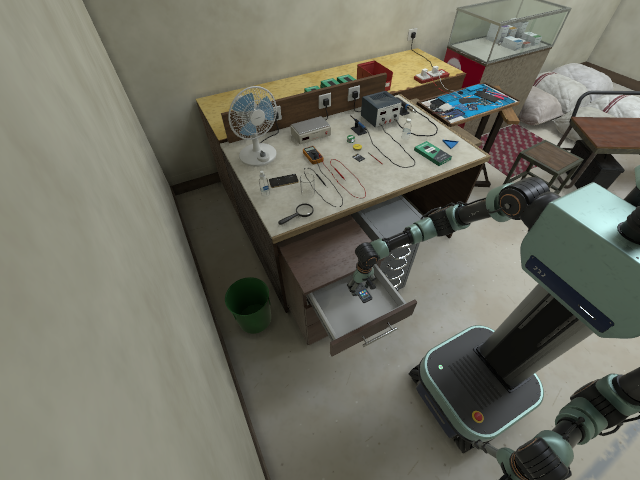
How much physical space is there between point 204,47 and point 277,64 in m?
0.52

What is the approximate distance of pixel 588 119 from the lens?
8.485 feet

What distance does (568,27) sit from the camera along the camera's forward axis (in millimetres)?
3554

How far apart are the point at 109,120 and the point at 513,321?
5.404 ft

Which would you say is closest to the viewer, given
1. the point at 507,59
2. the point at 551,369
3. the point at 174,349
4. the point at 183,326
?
the point at 174,349

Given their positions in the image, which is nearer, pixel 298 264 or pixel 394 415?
pixel 298 264

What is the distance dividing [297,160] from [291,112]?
375 mm

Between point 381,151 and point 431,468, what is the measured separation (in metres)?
1.60

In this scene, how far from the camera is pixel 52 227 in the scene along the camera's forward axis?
0.39m

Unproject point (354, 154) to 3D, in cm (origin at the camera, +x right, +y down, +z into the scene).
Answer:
(19.6, -48.5, 184.2)

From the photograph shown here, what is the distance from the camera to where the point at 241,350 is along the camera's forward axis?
184.7 centimetres

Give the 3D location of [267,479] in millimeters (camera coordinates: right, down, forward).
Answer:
(-223, 1019, 1380)

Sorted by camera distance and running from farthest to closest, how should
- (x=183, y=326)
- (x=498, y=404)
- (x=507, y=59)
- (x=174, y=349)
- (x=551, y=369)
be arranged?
(x=507, y=59) → (x=551, y=369) → (x=498, y=404) → (x=183, y=326) → (x=174, y=349)

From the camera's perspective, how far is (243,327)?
1.86 m

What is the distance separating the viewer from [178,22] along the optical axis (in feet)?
6.36

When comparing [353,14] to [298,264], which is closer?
[298,264]

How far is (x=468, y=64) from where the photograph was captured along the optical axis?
2749mm

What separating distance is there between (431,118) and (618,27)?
11.875 feet

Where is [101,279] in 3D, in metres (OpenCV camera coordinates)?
(-0.323, 0.058, 0.480)

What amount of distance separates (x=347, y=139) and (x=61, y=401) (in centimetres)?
183.6

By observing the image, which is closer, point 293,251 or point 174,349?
point 174,349

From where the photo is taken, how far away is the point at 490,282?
6.966ft

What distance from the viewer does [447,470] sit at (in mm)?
1475
